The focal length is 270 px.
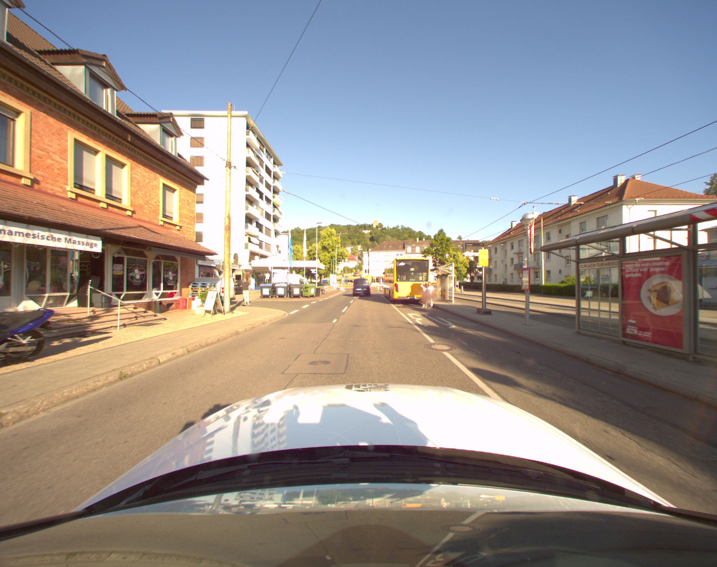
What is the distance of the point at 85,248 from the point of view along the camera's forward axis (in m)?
8.34

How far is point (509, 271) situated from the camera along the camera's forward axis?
51.8m

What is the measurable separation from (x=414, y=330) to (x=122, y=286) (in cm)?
1180

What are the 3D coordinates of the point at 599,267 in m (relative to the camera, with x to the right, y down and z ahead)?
(6.00, -0.35, 6.83)

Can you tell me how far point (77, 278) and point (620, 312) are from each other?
639 inches

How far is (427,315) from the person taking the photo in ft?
41.9

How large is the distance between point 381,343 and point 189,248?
37.9ft

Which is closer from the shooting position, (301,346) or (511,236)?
(301,346)

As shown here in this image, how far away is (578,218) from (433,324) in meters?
36.9

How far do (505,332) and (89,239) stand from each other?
13.3 metres

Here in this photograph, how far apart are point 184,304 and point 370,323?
35.9ft

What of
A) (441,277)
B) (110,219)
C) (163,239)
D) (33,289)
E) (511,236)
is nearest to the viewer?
(33,289)

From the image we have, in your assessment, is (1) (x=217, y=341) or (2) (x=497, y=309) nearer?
(1) (x=217, y=341)

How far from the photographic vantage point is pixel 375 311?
14.9 meters

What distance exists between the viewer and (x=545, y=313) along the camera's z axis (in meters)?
13.3

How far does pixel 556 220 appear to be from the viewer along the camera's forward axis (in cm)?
3841

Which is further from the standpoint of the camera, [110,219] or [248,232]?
[248,232]

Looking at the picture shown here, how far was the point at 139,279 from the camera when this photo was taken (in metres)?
11.8

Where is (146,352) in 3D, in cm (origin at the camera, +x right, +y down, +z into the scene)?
(-468, 150, 579)

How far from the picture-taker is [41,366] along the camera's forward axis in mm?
4752

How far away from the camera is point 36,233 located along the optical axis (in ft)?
23.3

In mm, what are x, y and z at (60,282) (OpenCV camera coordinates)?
(-10052, 33, 8905)

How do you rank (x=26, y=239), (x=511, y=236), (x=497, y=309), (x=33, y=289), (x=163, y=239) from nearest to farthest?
(x=26, y=239) → (x=33, y=289) → (x=163, y=239) → (x=497, y=309) → (x=511, y=236)
